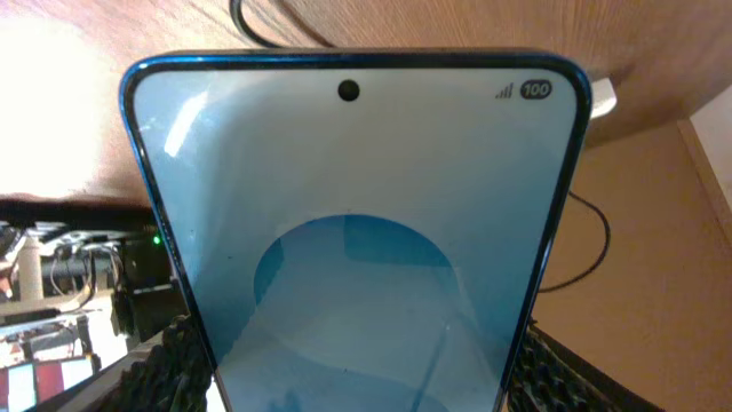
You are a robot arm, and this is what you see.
### My fingers need to get to the phone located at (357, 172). Left or right, up or down, forward or back, by how much each?
(a) left by 0.1 centimetres, up by 4.9 centimetres and back by 1.0 centimetres
(b) left by 0.1 centimetres, down by 4.9 centimetres and back by 1.0 centimetres
(a)

